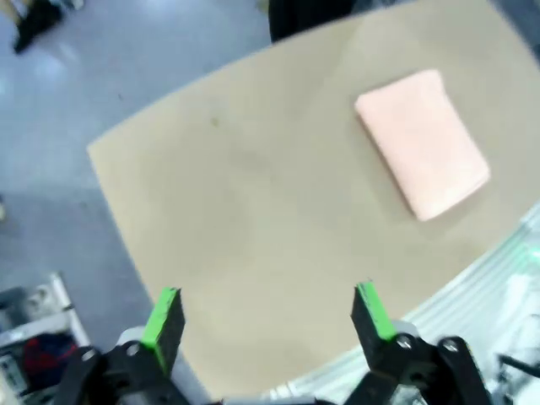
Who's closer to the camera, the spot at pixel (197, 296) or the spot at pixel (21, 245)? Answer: the spot at pixel (197, 296)
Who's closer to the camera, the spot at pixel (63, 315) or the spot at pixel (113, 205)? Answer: the spot at pixel (113, 205)
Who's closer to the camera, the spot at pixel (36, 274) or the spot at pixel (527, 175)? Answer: the spot at pixel (527, 175)
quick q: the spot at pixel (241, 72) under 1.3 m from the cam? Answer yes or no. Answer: yes
